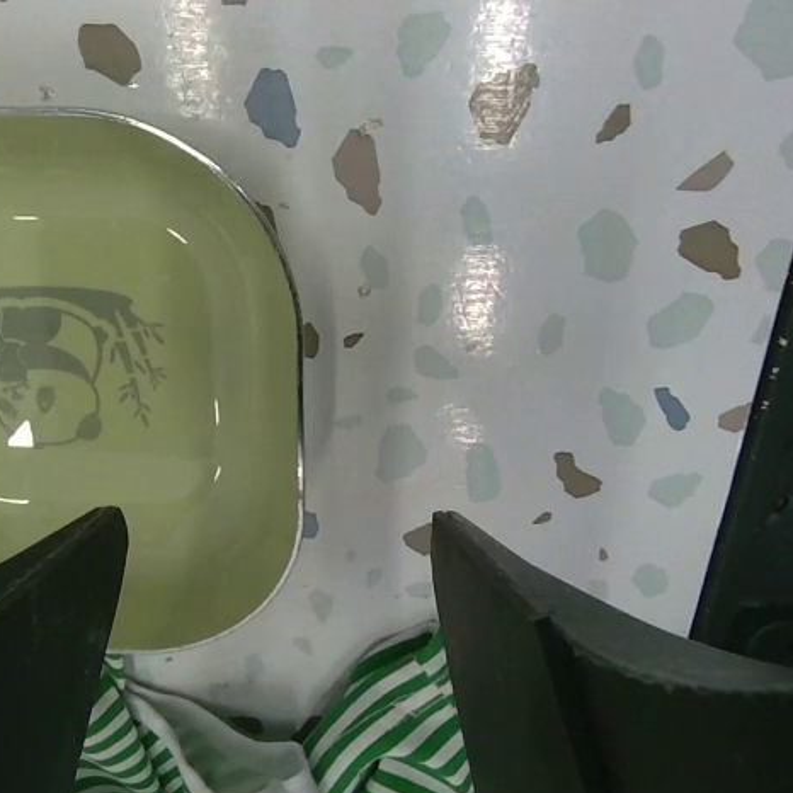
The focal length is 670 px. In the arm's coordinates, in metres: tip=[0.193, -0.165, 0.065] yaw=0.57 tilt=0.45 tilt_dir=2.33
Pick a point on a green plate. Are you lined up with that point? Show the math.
Green plate: pixel (28, 313)
Spot straight below the gripper: (297, 438)
Error right in the picture: about -0.078 m
Error up in the picture: about 0.032 m
Picture right, in the arm's axes = (cos(yaw), sin(yaw)) = (cos(0.57), sin(0.57)) = (0.842, 0.540)
Picture up, in the arm's axes = (-sin(yaw), cos(yaw)) = (-0.540, 0.842)
Move = error right * picture right + error up * picture up = -0.078 * (0.842, 0.540) + 0.032 * (-0.540, 0.842) = (-0.083, -0.015) m
Goal = tip + move = (0.193, -0.165) + (-0.083, -0.015) = (0.110, -0.180) m
Length of the move = sqrt((-0.083)^2 + (-0.015)^2) = 0.084 m
Lined up (within 0.02 m)? 0.084 >= 0.02, so no
